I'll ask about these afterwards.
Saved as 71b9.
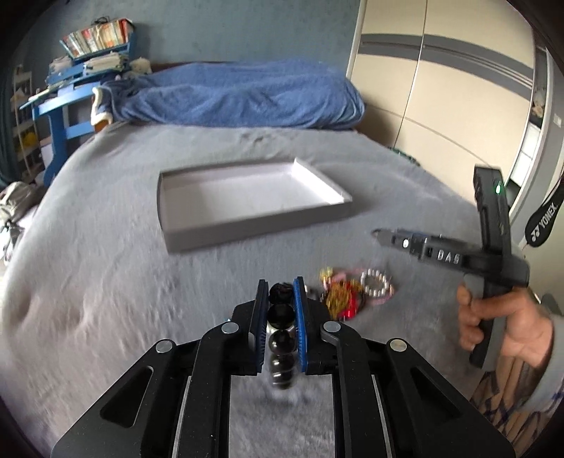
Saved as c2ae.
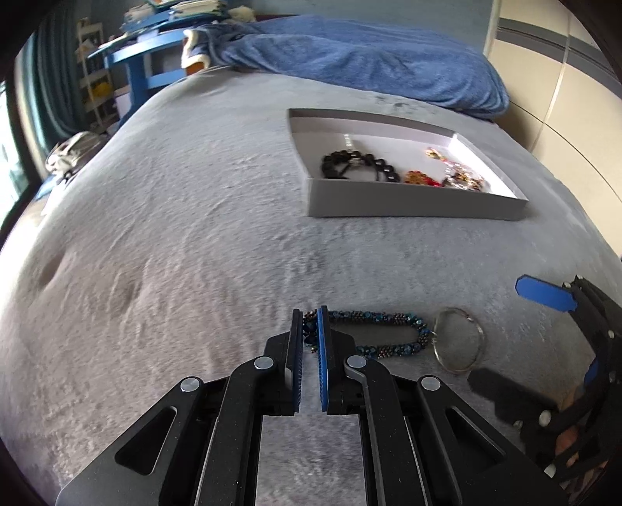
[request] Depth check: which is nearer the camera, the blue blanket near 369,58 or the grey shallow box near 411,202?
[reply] It looks like the grey shallow box is nearer.
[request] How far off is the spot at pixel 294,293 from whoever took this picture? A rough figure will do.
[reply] The spot at pixel 294,293 sits about 144 mm away.
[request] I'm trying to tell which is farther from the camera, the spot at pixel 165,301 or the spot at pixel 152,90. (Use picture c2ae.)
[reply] the spot at pixel 152,90
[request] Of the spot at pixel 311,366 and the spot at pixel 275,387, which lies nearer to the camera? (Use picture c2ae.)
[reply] It looks like the spot at pixel 275,387 is nearer.
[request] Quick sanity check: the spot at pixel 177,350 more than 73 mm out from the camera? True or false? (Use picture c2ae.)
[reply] True
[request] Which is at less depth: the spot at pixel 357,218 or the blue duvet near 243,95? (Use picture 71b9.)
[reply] Should be the spot at pixel 357,218.
